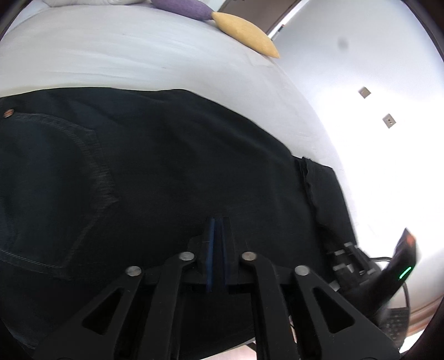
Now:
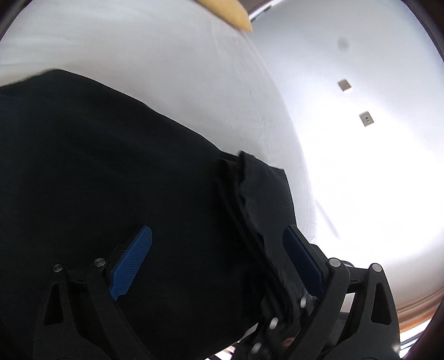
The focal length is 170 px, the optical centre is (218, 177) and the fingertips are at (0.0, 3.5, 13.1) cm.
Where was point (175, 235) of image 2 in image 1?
[282, 204]
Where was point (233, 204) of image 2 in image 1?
[303, 187]
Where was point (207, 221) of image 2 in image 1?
[295, 197]
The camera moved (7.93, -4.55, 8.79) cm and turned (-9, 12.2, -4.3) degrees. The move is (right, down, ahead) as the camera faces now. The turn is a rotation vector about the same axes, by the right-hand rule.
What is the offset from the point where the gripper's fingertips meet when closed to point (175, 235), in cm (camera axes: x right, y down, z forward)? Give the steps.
Match in image 1: (282, 204)
Lens distortion: too large to triangulate
Depth: about 13.6 cm
Right of the camera: about -3.7 cm
Down from the camera: about 4.9 cm
From the fingertips = (right, down, depth) - fingertips = (-3.7, 4.9, 13.6) - (0.0, 3.5, 13.1) = (-3.7, 1.4, 0.5) cm
Between the fingers? maybe
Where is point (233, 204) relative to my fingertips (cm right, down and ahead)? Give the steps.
Match in image 1: (303, 187)
Lens distortion: small
Corrected for the turn = (303, 187) rotated by (9, -12.2, 4.3) degrees = (262, 165)
Shift in y = 165 - 204 = -39 px
Pixels from centre = 165 - 177 = -12 px
Depth = (focal length * move down - pixels from centre * move ahead) / shift = (170 * (-4.55) - (-12) * 8.79) / (-39) = (-773.5 - (-105.48)) / (-39) = -668.02 / (-39) = 17.1 cm
Right of the camera = (x - centre x) * depth / focal length = (233 - 218) * 17.1 / 170 = 1.5 cm
Down from the camera = (y - centre y) * depth / focal length = (204 - 177) * 17.1 / 170 = 2.7 cm
From the fingertips = (right, down, depth) - fingertips = (1.5, 2.7, 17.1) - (0.0, 3.5, 13.1) = (1.5, -0.8, 4.0) cm
Between the fingers? no
